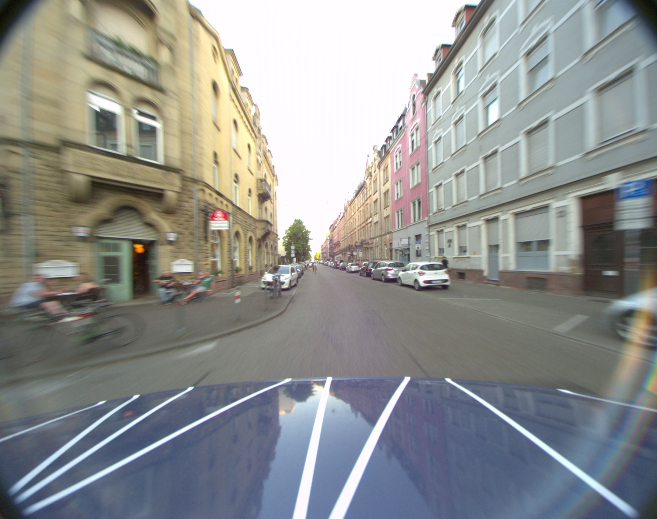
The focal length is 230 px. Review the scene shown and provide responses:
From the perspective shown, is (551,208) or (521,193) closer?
(551,208)

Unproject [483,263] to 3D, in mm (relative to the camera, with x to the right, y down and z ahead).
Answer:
(8995, 105, 13493)

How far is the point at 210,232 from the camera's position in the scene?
10.8 meters

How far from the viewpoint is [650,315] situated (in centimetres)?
384

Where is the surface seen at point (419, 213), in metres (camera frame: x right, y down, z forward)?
(8.51, -4.59, 21.88)

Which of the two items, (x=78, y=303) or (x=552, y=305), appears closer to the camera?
(x=78, y=303)

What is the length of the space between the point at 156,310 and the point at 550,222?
53.0ft

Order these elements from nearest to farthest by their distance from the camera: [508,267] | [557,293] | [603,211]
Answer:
[603,211]
[557,293]
[508,267]

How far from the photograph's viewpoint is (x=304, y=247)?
49699 mm

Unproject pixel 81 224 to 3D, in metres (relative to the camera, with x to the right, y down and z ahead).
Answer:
(-8.32, -1.25, 7.73)

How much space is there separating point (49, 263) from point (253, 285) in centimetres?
992

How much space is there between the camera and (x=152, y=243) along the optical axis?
9395 mm

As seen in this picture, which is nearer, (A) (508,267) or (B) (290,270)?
(A) (508,267)

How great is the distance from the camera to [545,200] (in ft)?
32.0

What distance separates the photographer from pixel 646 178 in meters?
6.82

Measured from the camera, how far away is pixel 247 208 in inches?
697

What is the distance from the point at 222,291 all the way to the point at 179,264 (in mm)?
3280

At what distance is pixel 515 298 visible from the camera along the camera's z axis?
9532 mm

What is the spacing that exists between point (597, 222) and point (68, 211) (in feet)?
59.2

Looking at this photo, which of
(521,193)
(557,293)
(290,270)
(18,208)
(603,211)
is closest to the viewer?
(18,208)

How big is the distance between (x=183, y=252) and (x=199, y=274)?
1142 millimetres

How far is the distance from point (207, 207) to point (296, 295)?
6.25 m

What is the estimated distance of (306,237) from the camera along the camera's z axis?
51870 mm
